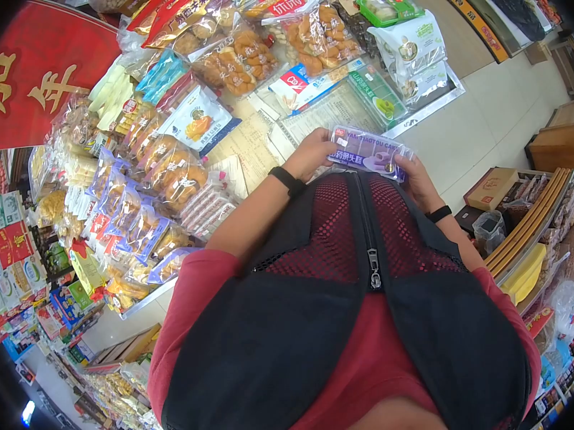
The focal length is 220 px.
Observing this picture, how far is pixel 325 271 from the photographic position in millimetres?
199

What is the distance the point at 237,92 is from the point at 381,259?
1.713ft

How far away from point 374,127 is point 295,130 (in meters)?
0.206

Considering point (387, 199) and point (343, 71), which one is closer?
point (387, 199)

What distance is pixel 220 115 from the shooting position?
50.2 cm

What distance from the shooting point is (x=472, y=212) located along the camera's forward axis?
1060mm

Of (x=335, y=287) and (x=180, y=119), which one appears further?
(x=180, y=119)

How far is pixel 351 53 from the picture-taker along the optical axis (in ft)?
1.264

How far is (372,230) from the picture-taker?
0.223 m

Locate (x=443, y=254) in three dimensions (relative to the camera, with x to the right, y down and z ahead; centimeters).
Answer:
(17.4, 4.4, 19.7)

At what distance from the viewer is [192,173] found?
547mm

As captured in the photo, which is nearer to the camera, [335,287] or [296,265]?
[335,287]

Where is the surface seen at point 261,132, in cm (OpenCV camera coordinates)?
(-6.8, -21.7, 55.0)

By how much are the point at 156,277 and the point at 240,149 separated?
438 millimetres

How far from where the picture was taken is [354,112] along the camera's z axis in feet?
1.656

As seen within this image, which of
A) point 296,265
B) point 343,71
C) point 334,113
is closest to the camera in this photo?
point 296,265

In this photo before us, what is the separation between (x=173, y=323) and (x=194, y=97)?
464 millimetres

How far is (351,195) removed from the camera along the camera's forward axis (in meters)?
0.277

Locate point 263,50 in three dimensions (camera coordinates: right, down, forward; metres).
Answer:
(-0.059, -0.401, 0.425)

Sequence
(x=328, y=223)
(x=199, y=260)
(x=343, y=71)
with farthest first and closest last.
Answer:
(x=343, y=71) → (x=199, y=260) → (x=328, y=223)

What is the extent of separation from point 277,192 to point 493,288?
39.7cm

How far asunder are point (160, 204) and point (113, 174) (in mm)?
180

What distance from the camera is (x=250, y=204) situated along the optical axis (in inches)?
14.27
